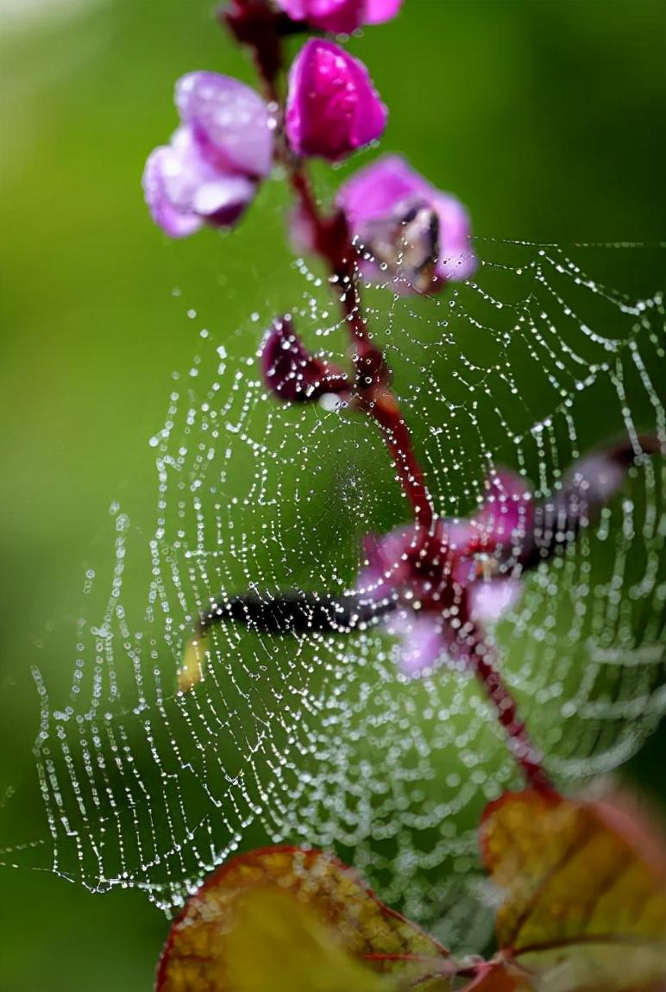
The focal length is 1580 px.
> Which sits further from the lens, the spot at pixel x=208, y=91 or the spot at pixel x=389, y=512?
It would be the spot at pixel x=389, y=512.
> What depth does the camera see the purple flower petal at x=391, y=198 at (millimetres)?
It's about 196 millimetres away.
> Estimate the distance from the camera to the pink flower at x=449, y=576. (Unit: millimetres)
The depth is 199 millimetres.
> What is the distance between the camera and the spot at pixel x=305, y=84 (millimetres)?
About 182 millimetres.
